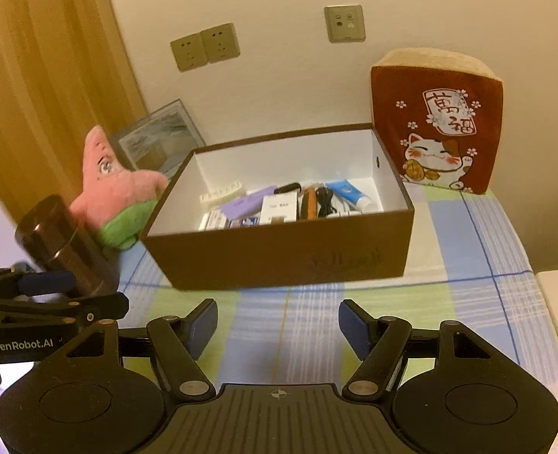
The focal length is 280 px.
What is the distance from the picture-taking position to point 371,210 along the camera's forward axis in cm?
42.4

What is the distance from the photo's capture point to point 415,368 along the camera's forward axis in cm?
24.2

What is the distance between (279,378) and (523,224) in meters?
1.029

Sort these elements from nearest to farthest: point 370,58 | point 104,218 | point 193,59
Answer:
point 104,218 → point 370,58 → point 193,59

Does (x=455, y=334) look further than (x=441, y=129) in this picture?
No

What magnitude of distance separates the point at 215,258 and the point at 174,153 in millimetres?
444

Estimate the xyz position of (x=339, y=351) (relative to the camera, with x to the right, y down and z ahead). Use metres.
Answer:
(0.071, 0.145, 0.311)

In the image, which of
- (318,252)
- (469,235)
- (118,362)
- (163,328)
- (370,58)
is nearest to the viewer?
(118,362)

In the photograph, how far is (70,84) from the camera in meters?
0.436

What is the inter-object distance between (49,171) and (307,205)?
48.9 centimetres

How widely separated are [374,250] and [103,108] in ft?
2.130

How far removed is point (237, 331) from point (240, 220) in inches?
7.46

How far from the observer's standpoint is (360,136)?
0.486m

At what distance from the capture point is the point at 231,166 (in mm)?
549

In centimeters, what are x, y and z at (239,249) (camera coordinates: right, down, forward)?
(-4.7, 2.7, 34.7)

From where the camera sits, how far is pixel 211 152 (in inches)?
20.87

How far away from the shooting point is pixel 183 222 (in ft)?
1.557

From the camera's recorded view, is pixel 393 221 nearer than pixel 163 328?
No

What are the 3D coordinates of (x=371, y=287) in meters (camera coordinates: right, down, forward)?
(0.124, 0.081, 0.366)

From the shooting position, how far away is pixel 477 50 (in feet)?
1.575

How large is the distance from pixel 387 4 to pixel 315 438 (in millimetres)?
725

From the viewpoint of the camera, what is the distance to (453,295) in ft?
1.066

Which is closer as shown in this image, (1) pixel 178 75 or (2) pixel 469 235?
(2) pixel 469 235
